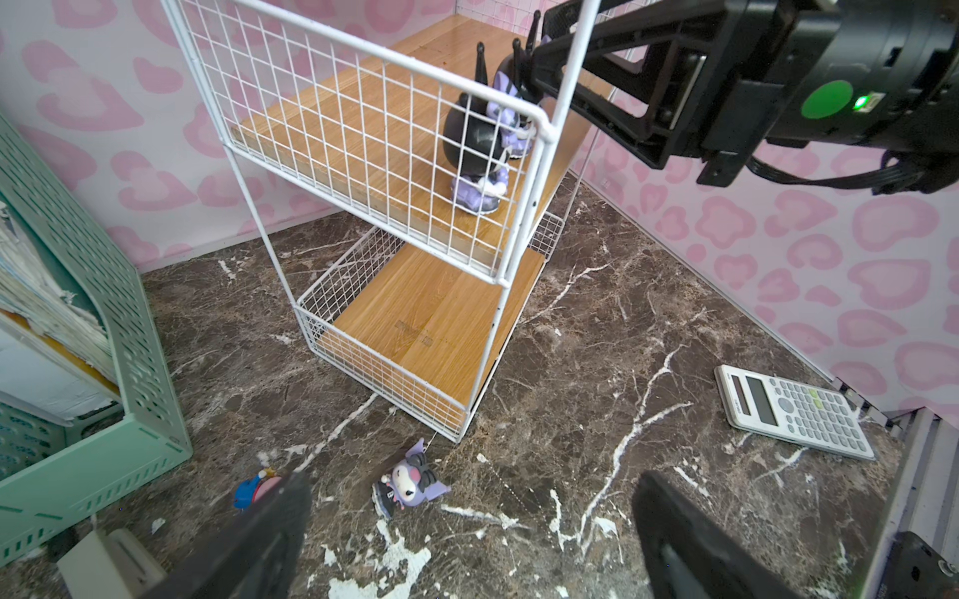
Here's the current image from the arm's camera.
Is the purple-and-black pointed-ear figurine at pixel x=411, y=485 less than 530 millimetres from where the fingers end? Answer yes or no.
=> yes
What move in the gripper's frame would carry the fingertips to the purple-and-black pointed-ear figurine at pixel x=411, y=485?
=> left: 51 millimetres; down: 185 millimetres; forward: 133 millimetres
